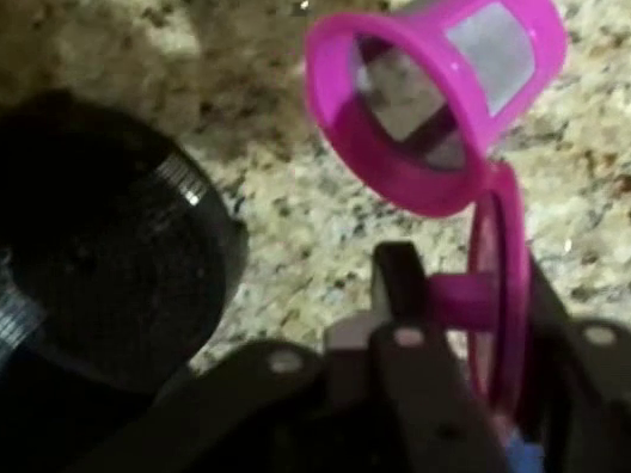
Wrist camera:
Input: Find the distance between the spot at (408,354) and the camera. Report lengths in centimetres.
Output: 12.1 centimetres.
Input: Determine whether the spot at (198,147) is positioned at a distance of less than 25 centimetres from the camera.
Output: No.
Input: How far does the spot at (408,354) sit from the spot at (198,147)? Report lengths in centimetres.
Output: 23.4 centimetres.
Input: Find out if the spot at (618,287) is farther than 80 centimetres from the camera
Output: No.
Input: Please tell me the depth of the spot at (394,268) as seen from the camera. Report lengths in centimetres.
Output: 15.5 centimetres.
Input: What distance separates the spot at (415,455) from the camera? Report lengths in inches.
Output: 3.7 inches.
